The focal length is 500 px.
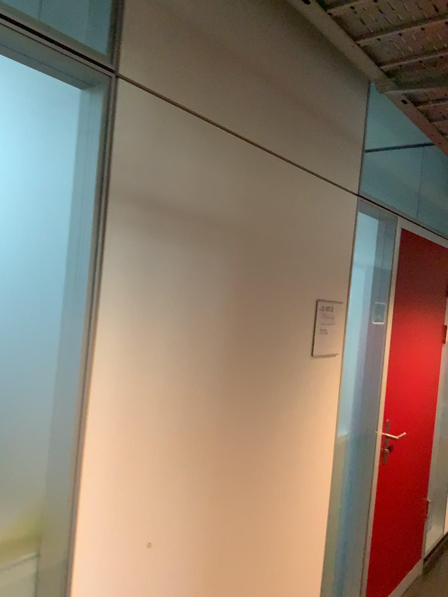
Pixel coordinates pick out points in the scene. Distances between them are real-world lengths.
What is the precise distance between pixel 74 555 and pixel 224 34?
1.33 meters

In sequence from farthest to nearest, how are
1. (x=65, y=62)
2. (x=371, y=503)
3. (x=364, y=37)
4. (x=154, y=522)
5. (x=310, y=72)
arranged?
(x=371, y=503) > (x=310, y=72) > (x=154, y=522) > (x=364, y=37) > (x=65, y=62)

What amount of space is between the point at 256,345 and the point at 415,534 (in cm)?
232

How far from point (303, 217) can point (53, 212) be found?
926mm

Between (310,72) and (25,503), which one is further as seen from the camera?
(310,72)

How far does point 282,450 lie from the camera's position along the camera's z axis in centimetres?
174

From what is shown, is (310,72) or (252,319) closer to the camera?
(252,319)

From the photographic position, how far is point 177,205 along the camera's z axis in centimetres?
125

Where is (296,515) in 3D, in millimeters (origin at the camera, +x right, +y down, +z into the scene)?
(274, 836, 1860)

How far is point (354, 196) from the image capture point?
2070mm

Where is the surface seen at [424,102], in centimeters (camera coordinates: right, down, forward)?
(61, -57, 150)

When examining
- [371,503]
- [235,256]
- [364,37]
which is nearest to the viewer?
[364,37]

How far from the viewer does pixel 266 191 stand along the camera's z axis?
155 centimetres

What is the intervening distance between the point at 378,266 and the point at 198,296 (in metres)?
1.41

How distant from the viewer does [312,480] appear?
1.95m

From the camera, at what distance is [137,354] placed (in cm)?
118

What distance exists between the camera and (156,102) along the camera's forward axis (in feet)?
3.85

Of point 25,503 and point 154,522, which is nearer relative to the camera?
point 25,503

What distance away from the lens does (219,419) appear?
1.45m

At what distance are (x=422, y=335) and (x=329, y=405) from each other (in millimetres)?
1049

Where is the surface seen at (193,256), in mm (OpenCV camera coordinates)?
(-78, -94, 1314)

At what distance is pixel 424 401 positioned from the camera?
115 inches

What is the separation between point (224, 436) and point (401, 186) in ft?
10.3
